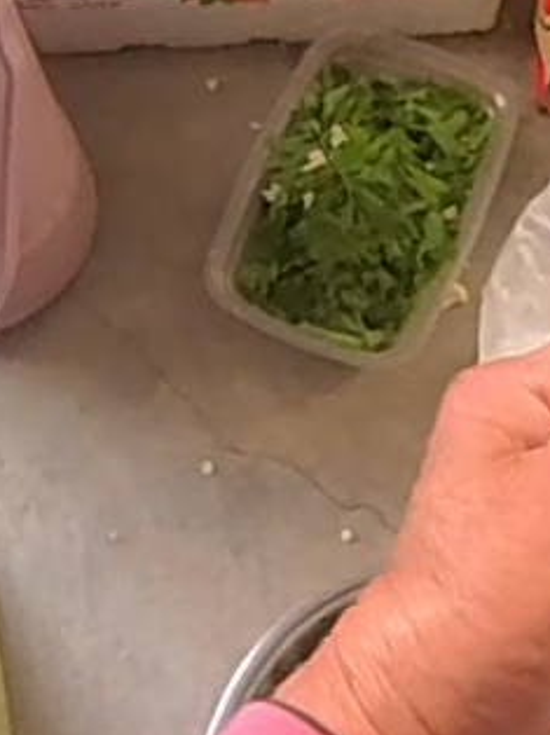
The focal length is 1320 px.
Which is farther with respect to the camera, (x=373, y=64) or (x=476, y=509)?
(x=373, y=64)

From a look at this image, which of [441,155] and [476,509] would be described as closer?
[476,509]

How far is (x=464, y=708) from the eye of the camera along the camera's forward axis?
304mm

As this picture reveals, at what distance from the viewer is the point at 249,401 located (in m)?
0.807

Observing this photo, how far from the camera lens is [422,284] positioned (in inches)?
30.92

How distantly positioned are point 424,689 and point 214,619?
48.2 cm

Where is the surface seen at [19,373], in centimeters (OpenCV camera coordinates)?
(-15.8, 0.3, 82.2)

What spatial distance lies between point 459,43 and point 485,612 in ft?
2.009

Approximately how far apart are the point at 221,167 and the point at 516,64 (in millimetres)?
206

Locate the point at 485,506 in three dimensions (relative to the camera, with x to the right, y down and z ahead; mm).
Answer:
(48, 31, 311)

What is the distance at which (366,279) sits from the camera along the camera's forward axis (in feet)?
2.572

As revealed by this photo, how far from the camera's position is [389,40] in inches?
32.11

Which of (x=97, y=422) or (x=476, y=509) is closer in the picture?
(x=476, y=509)

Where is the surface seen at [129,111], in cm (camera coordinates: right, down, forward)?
(-9.7, -17.1, 87.0)

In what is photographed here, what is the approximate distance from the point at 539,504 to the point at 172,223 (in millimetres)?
570

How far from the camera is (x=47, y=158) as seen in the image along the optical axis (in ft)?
2.275

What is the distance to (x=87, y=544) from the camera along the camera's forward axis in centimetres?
79.4

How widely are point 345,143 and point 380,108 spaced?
1.48 inches

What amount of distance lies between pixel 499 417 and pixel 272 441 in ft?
1.556

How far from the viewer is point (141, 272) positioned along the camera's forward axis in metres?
0.842

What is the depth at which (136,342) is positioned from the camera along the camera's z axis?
823 millimetres
